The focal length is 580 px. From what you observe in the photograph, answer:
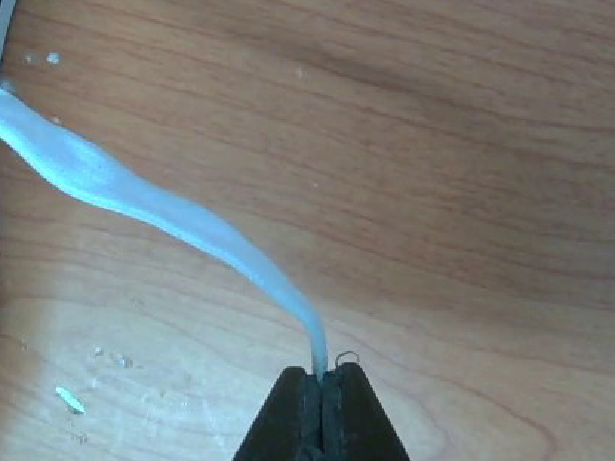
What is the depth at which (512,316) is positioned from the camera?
0.488ft

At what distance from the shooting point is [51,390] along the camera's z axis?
167 mm

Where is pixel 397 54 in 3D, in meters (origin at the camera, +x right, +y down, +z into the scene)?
(0.023, -0.045, 0.144)

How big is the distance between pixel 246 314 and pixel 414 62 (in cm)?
7.9

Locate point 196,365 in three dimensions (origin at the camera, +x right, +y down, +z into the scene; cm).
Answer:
(-3.0, 3.6, 16.1)

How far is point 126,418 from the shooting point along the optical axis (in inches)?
6.51

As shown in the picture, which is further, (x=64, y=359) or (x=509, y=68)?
(x=64, y=359)

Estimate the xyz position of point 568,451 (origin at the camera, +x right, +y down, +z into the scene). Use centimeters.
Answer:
(6.7, 5.6, 15.1)

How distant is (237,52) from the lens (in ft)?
0.49

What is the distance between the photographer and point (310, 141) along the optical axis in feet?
0.49

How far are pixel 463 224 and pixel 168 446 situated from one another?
0.331 feet

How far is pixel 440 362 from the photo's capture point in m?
0.15

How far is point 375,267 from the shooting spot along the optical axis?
15.2 cm

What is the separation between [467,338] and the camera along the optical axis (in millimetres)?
151

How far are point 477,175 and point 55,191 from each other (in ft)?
0.37

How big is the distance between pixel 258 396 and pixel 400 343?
4.1cm

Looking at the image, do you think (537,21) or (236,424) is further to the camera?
(236,424)

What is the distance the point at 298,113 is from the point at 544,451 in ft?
0.35

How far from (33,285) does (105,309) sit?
0.02m

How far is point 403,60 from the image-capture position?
0.474ft

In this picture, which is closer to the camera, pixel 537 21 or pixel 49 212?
pixel 537 21
